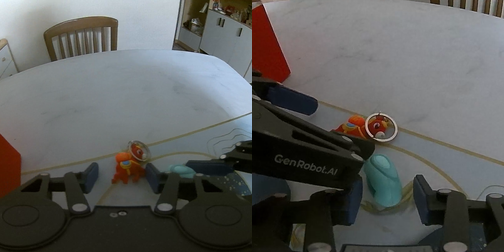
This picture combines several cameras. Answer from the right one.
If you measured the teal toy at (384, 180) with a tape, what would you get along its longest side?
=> Approximately 3.9 centimetres
